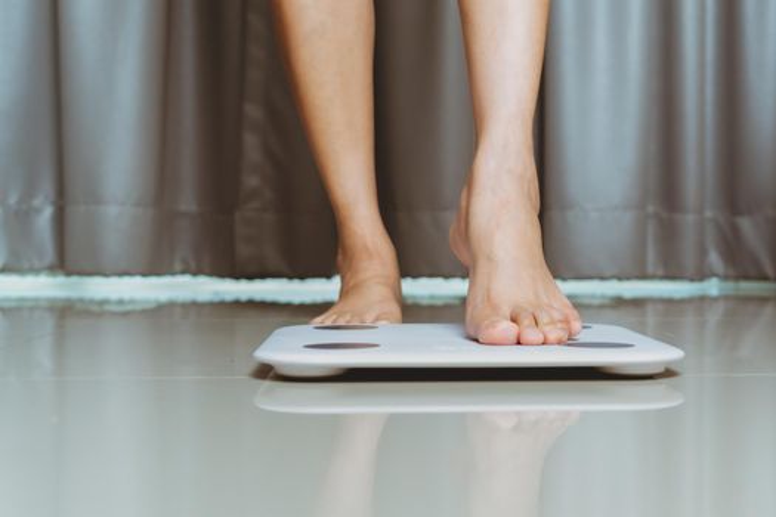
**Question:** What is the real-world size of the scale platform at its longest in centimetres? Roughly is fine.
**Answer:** 30 cm.

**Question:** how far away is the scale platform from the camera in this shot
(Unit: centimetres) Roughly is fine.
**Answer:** The camera is 109 cm from the scale platform.

